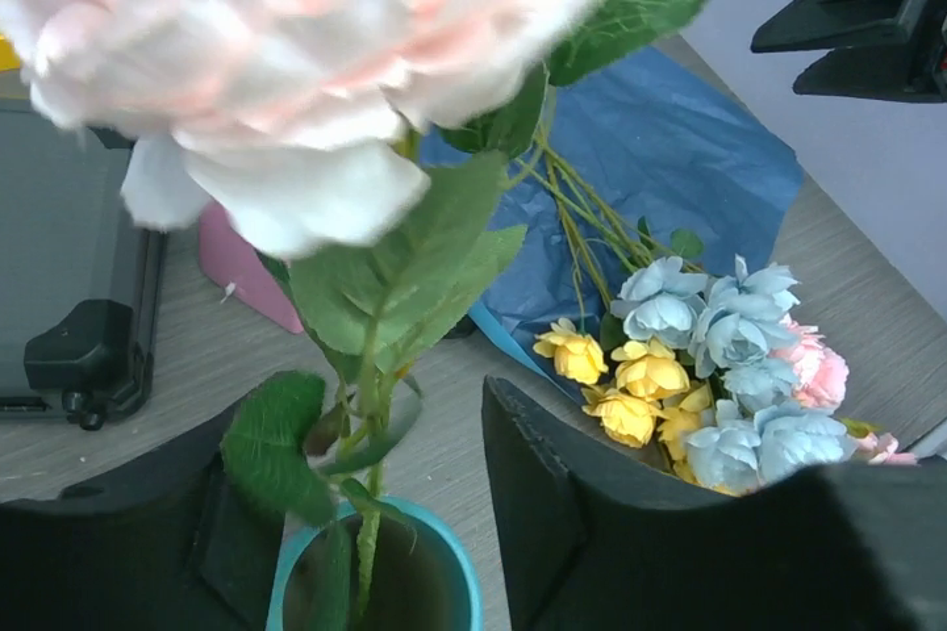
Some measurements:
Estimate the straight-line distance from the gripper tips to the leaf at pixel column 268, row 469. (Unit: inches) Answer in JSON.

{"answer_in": 2}

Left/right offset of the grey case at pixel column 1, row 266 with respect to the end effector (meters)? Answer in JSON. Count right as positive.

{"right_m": -0.23}

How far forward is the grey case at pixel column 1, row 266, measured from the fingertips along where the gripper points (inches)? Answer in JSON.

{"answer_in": 6}

